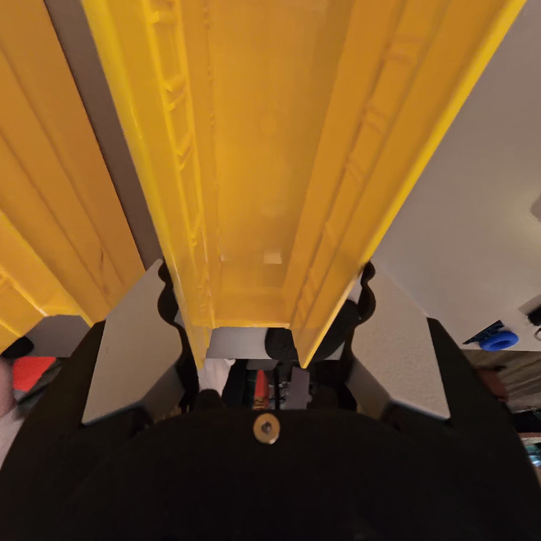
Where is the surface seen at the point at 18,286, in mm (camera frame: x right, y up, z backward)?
(-217, -13, -195)

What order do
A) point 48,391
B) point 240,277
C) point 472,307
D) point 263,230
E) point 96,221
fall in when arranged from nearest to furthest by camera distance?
point 48,391 → point 96,221 → point 263,230 → point 240,277 → point 472,307

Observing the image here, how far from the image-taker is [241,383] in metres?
0.828

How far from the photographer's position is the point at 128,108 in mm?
68

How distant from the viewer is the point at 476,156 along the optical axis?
0.184 meters

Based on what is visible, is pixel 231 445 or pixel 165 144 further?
pixel 165 144

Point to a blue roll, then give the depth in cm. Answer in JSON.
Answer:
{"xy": [497, 344], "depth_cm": 49.3}

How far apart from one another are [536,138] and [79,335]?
1.884ft

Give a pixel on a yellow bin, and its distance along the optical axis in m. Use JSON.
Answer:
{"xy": [257, 146], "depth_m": 0.162}

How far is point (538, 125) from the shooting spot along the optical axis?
16.9cm

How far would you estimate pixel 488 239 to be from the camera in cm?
24.9

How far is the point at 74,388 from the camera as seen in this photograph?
0.062 meters

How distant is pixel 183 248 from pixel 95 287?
3.33 inches

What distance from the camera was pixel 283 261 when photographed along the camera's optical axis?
240mm

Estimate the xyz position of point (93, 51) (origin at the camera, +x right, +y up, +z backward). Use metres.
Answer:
(-0.102, 0.127, -0.131)

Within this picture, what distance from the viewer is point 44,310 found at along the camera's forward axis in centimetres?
22.1

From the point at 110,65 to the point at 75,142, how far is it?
10.8 centimetres

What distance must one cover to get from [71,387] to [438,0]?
0.156m

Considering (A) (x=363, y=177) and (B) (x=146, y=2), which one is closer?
(B) (x=146, y=2)
